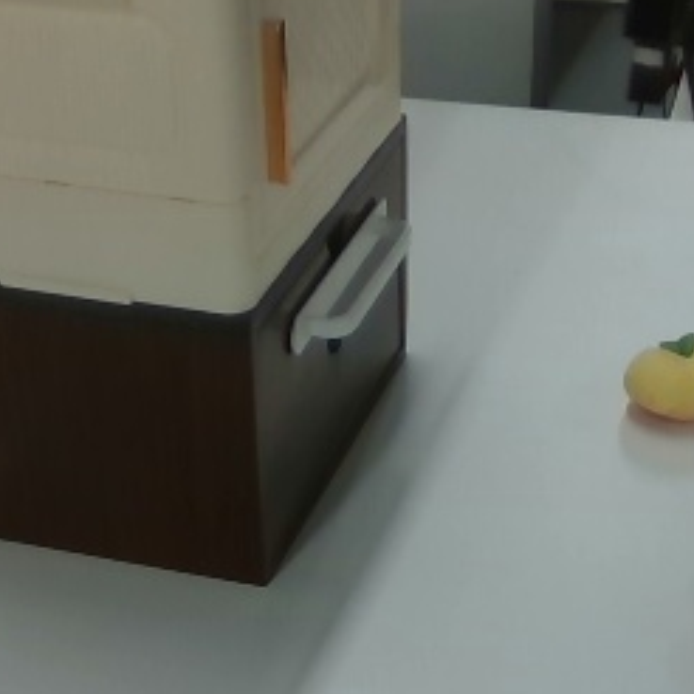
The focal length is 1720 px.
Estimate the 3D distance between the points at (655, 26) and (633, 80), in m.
0.05
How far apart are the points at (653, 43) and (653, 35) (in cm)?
0.6
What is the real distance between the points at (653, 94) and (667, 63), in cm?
1.9
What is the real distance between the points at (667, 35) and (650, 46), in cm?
2.4
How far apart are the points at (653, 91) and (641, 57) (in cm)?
2.1
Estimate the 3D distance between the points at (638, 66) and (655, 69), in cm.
1.0
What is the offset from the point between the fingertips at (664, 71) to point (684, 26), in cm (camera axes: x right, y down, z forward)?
1.7, -3.5, 2.4
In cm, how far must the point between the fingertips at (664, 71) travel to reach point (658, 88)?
5.0
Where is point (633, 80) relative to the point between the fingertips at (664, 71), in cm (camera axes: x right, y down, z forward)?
-2.6, 1.6, -4.1
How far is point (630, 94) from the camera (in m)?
1.02
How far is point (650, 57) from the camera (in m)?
1.00
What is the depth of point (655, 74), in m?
0.99
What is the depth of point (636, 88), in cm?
100.5
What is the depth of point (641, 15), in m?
0.98
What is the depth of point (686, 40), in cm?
107.9
